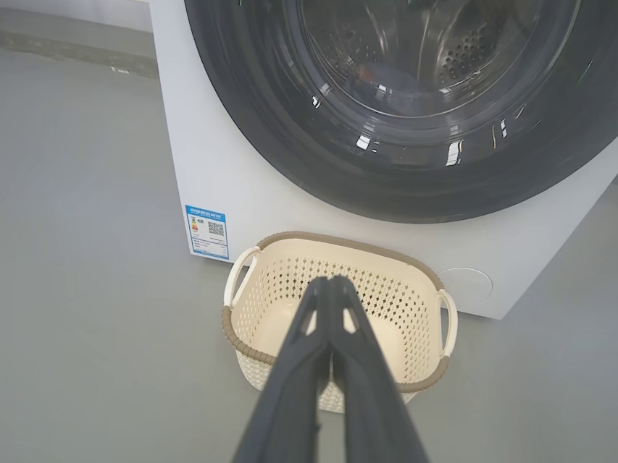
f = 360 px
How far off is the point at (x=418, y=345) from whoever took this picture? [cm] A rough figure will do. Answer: about 50 cm
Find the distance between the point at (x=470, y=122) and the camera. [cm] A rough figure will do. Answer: about 40 cm
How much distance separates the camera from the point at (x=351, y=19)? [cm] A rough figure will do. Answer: about 38 cm
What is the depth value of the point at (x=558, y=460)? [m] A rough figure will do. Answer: about 0.44 m
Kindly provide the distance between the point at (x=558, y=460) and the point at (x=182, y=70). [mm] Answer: about 689 mm
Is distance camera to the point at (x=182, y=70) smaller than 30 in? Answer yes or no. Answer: yes
